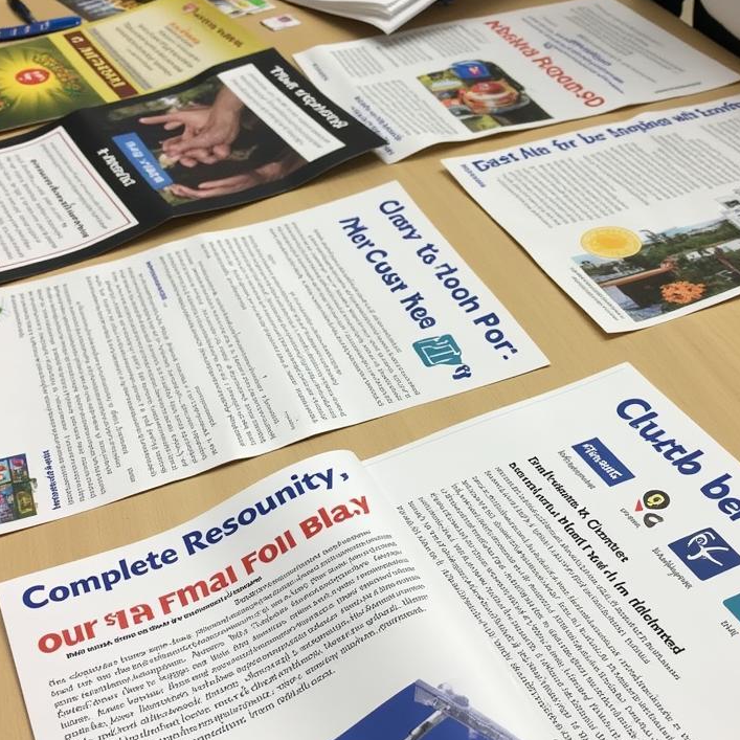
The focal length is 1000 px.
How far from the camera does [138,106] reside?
36.3 inches

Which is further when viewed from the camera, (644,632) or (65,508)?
(65,508)

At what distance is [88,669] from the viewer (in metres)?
0.49

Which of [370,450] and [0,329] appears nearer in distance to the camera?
[370,450]

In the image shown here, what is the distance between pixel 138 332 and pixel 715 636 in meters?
0.41

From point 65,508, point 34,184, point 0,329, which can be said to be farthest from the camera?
point 34,184

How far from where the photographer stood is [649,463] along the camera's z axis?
561 mm

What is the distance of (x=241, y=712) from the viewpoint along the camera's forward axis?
0.47m

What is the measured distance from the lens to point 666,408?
596 millimetres

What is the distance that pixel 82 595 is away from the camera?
523mm

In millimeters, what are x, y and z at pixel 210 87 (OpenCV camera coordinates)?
(-149, -266, 940)

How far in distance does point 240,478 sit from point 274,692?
0.47 feet

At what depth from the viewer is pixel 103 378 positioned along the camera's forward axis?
0.65m

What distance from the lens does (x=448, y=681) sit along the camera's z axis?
1.50ft

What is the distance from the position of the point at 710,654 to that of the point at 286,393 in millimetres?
293

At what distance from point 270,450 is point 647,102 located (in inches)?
20.9

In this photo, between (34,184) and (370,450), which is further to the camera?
(34,184)

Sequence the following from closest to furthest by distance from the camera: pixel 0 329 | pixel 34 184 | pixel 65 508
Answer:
pixel 65 508 → pixel 0 329 → pixel 34 184

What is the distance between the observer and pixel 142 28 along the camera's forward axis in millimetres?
1059

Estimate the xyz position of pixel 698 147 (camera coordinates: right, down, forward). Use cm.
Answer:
(28, -19, 83)

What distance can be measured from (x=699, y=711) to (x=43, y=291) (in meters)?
0.52

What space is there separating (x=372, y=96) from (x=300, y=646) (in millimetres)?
592

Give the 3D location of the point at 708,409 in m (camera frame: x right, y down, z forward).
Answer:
(0.20, 0.02, 0.60)
